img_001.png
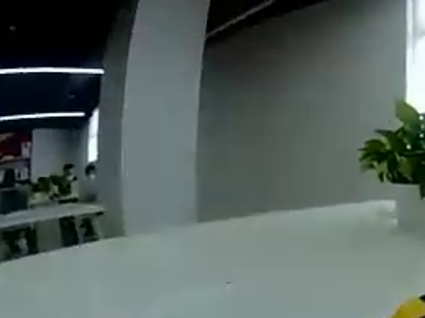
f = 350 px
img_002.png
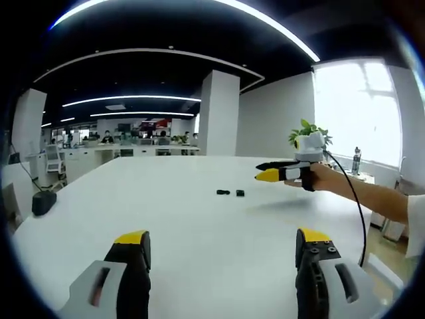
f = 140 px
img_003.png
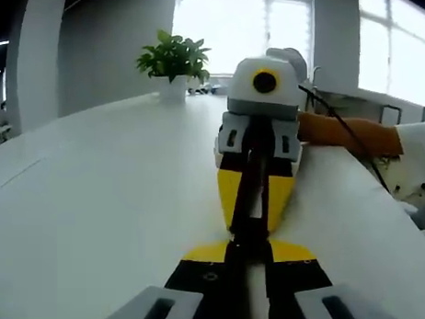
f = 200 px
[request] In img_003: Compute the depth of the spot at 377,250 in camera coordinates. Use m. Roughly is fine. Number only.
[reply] 0.1
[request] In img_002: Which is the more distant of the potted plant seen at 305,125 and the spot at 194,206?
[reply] potted plant seen at 305,125
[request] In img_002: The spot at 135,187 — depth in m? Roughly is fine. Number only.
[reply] 0.3
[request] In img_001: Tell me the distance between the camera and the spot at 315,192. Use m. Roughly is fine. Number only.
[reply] 2.7
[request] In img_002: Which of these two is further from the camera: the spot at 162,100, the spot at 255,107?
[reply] spot at 162,100
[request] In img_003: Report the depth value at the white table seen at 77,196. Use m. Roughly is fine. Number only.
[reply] 0.2
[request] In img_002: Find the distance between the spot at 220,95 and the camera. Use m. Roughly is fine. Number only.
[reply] 2.9
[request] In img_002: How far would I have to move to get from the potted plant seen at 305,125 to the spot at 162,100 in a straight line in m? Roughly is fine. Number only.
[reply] 5.1
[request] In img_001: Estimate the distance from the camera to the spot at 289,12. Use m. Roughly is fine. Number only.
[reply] 3.1
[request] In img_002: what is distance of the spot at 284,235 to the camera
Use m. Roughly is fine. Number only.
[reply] 0.2
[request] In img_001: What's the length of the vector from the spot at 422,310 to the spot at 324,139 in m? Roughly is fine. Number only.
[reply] 2.7
